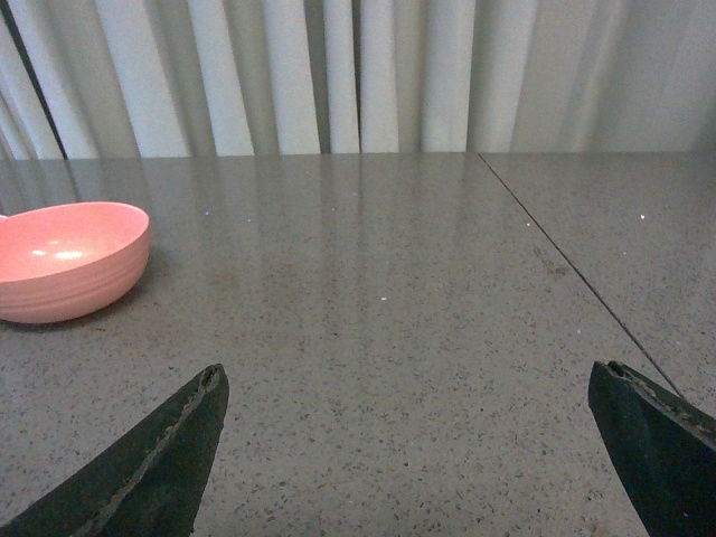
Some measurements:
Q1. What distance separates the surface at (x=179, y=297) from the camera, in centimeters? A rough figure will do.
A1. It's 35 cm away.

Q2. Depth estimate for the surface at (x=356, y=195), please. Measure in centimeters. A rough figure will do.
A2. The surface at (x=356, y=195) sits about 56 cm away.

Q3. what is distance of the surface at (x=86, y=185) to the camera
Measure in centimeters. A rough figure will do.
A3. Close to 61 cm.

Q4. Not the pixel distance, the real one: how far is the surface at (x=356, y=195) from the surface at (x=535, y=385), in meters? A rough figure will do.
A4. Straight line: 0.35 m.

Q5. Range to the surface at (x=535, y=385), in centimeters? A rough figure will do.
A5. The depth is 27 cm.

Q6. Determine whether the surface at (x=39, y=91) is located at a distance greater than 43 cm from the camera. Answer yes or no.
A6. yes

